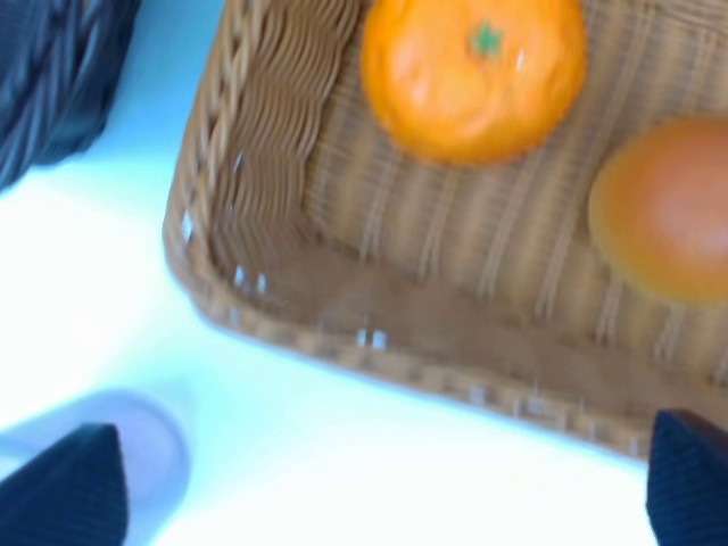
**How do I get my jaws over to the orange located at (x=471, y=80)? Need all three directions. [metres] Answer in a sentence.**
The orange located at (x=471, y=80) is 0.03 m to the right, 0.05 m up and 0.15 m forward.

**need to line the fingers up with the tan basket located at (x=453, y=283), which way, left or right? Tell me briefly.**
Should be right.

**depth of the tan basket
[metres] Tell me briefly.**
Looks like 0.29 m.

